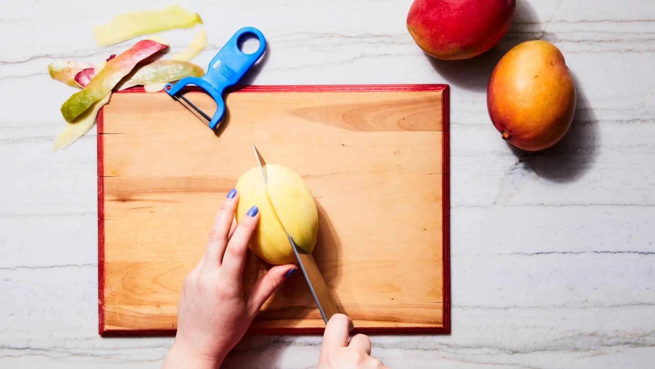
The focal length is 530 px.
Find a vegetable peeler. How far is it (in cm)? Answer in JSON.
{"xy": [220, 75], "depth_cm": 54.5}
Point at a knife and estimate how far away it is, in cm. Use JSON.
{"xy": [307, 265], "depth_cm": 50.2}
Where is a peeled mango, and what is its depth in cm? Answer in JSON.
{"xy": [278, 212], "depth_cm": 47.6}
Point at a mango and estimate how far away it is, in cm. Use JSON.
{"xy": [531, 96], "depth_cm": 49.7}
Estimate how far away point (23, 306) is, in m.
0.568
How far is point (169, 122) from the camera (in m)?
0.549
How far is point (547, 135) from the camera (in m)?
0.510
